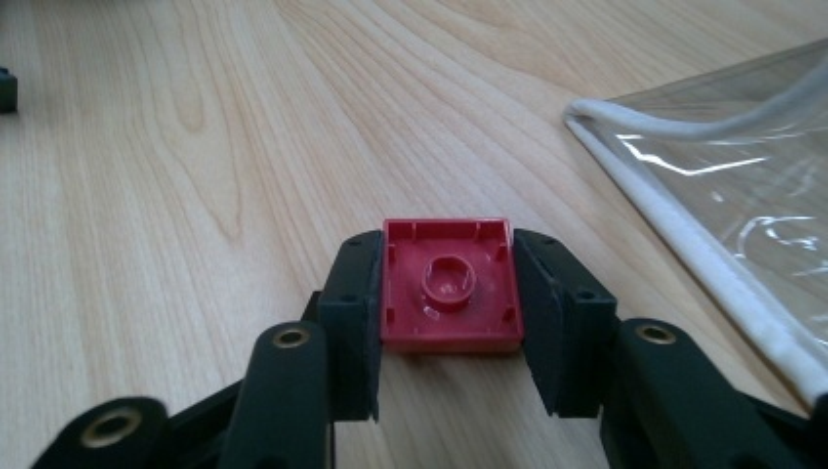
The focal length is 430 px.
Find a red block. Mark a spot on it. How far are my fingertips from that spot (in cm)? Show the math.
Where the fingertips would meet: pixel (447, 259), depth ≈ 11.2 cm
Red block: pixel (450, 286), depth ≈ 9.3 cm
Ahead = object depth - fingertip depth = 9.3 - 11.2 = -1.9 cm
Right of the fingertips ≈ -0.1 cm
Down from the fingertips ≈ 0.5 cm
Straight-line distance = √(ahead² + right² + down²) = √((-1.9)² + (-0.1)² + 0.5²) = 2.0 cm
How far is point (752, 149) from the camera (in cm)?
14.1
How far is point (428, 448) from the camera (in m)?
0.095
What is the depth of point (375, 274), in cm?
8.1
